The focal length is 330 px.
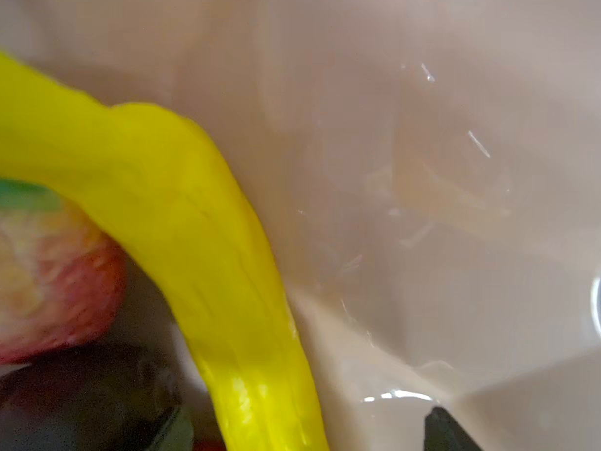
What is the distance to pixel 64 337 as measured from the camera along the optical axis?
0.08 metres

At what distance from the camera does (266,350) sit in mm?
94

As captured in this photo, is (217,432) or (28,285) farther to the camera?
(217,432)

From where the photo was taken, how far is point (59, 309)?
0.252 ft

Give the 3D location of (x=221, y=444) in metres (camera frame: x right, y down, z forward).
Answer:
(-0.027, 0.070, 0.109)

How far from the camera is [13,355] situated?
7.5 centimetres

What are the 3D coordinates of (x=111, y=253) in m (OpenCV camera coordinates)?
(-0.049, 0.007, 0.085)

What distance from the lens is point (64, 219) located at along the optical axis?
7.6cm

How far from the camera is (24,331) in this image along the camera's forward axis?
0.07 meters

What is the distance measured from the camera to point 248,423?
9.4 centimetres

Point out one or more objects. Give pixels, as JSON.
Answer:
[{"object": "banana", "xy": [192, 221]}]

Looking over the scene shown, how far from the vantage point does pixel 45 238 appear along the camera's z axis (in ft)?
0.24

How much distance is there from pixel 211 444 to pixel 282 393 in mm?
36

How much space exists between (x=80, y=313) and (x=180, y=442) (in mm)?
41
